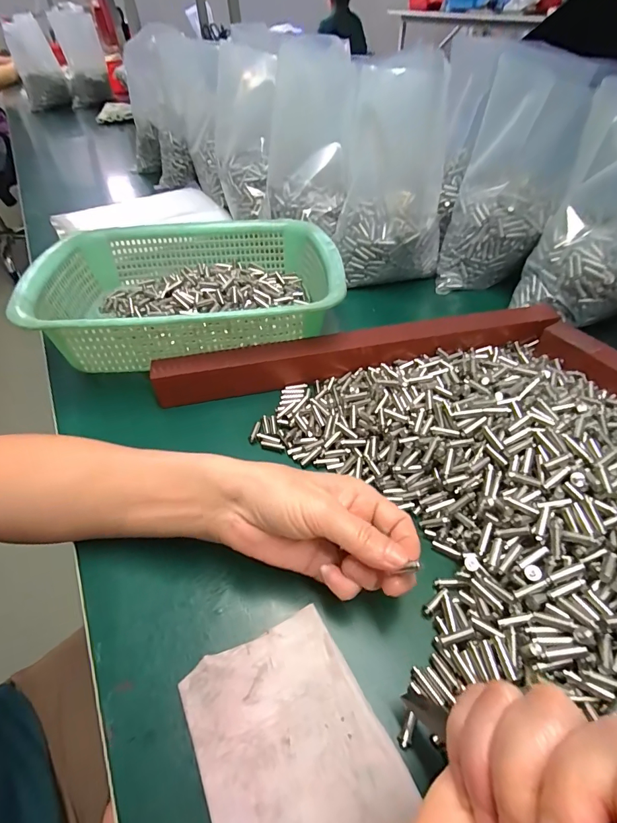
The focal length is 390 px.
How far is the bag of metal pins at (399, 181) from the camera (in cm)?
46.9
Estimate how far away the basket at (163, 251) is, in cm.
42.7
